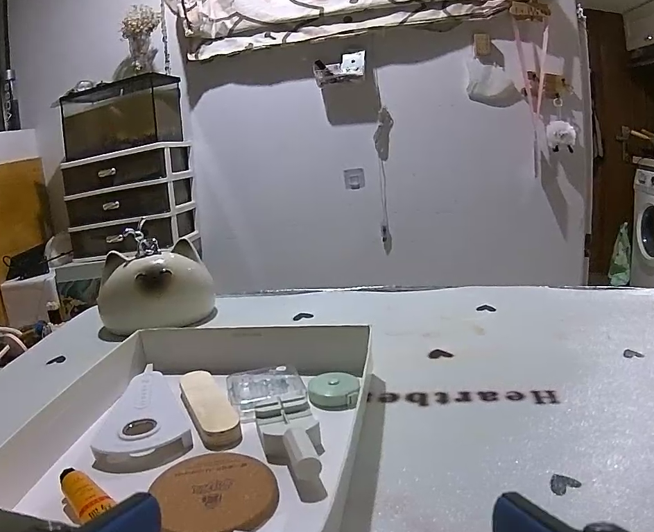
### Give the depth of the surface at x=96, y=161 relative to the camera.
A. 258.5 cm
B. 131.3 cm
B

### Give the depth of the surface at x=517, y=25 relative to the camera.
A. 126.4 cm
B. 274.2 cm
A

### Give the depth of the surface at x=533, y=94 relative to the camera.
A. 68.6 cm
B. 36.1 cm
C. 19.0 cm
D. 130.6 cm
D

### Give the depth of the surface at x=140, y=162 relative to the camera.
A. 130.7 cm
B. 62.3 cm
A

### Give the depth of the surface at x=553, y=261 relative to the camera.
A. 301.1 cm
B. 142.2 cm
B

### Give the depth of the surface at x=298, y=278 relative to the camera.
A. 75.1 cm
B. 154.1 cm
B

